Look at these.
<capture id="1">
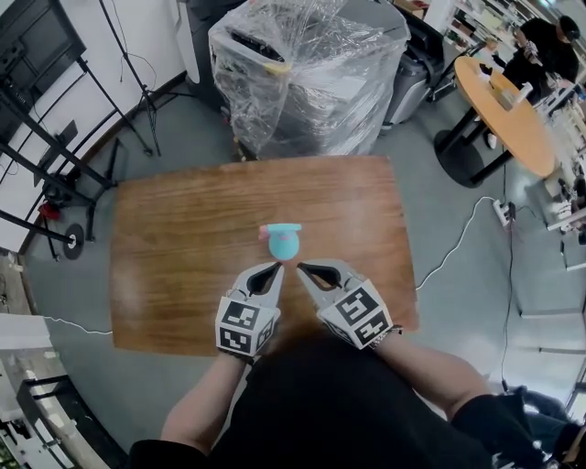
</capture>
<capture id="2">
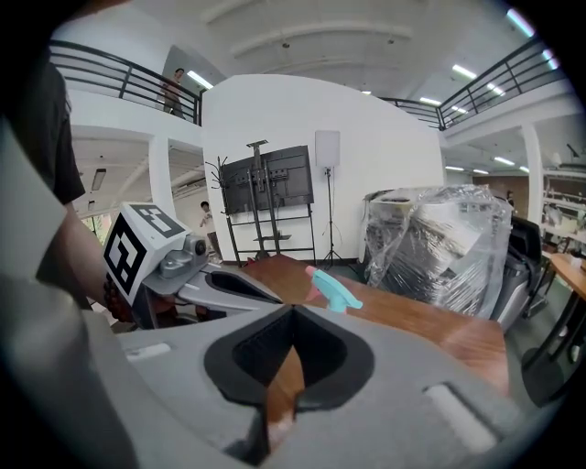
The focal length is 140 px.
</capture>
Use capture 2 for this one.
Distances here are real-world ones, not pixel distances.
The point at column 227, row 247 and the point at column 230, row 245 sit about 0.1 m from each other.
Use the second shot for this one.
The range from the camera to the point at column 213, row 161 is 1.9 m.
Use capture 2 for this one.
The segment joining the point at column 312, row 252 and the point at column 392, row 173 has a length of 1.4 m.
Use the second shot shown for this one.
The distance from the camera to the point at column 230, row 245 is 2.2 m.
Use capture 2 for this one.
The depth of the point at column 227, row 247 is 2.3 m.
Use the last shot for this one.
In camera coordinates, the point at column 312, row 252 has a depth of 1.8 m.
